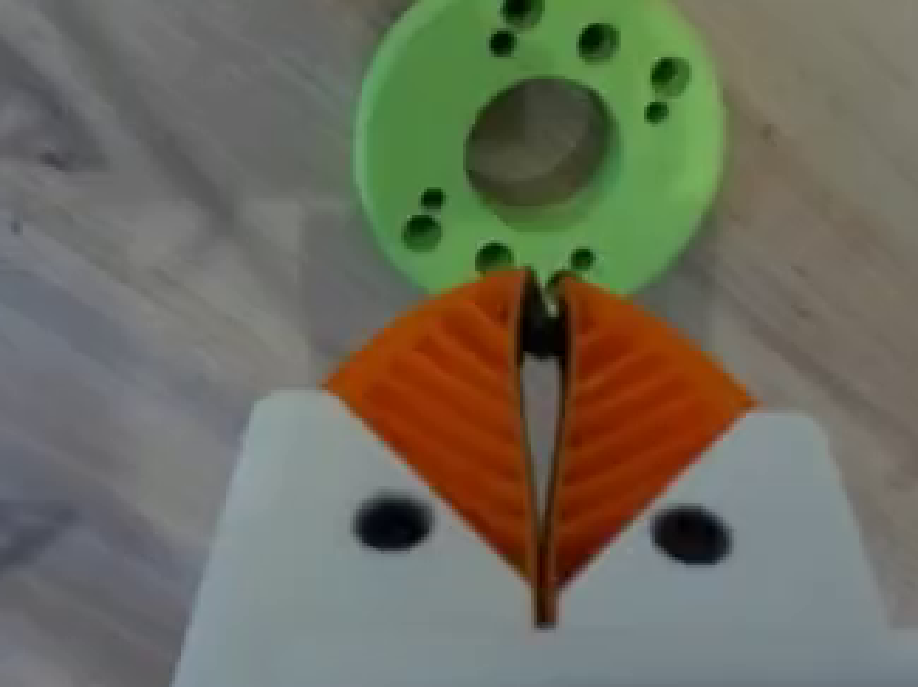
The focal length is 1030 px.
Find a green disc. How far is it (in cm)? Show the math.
Location: (532, 18)
Edges: (357, 120), (724, 126)
Size in pixels = sqrt((724 - 357)**2 + (126 - 120)**2) = 367 px
Actual size ~ 8.7 cm
Distance = focal length * actual size / size in pixels = 1030 * 8.7 / 367 = 24.4 cm
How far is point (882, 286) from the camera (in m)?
0.292
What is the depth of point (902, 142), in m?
0.275
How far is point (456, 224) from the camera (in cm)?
25.0
